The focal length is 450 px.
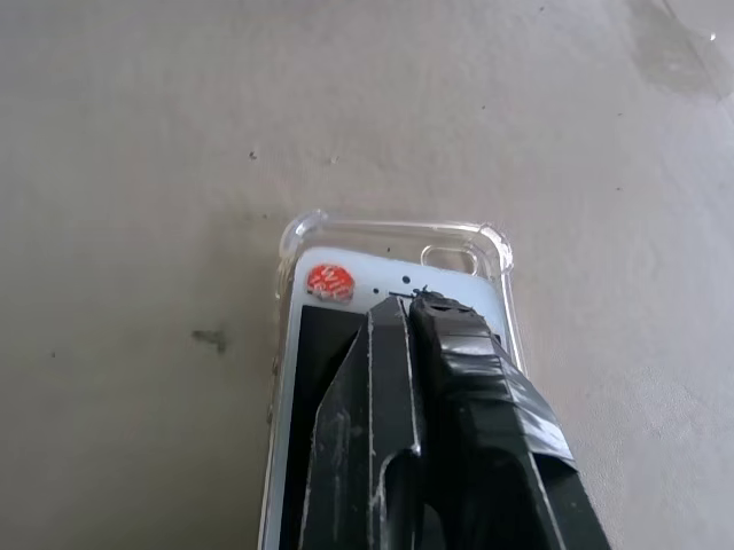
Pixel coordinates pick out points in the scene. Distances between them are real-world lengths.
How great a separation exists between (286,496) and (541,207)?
0.099 metres

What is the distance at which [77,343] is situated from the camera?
0.087 m

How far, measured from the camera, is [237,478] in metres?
0.083

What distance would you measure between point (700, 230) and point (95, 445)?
0.548 ft

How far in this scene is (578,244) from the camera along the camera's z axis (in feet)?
0.408

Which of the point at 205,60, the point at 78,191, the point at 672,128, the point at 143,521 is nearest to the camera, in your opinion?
the point at 143,521

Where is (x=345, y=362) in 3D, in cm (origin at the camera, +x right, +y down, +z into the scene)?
(-0.3, 1.6, 8.1)

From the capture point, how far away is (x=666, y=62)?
0.166 m

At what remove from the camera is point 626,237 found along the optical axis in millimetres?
129

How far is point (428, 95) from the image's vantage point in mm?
134

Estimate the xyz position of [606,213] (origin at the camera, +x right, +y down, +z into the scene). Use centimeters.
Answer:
(7.1, -1.8, 13.1)

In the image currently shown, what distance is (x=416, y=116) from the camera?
0.130 m

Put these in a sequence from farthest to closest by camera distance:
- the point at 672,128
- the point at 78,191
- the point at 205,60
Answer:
the point at 672,128
the point at 205,60
the point at 78,191

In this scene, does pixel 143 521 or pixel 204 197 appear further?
pixel 204 197

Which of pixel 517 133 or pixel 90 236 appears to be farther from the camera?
pixel 517 133

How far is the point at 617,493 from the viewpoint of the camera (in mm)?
98

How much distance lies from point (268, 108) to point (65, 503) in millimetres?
98

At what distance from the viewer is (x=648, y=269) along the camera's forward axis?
12.6cm

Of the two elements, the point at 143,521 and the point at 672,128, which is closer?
the point at 143,521

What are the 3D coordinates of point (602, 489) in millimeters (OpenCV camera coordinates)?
(53, 47, 98)

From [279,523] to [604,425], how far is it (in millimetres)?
76

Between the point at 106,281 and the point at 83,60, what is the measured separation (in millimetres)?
61

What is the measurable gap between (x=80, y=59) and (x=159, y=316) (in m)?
0.073
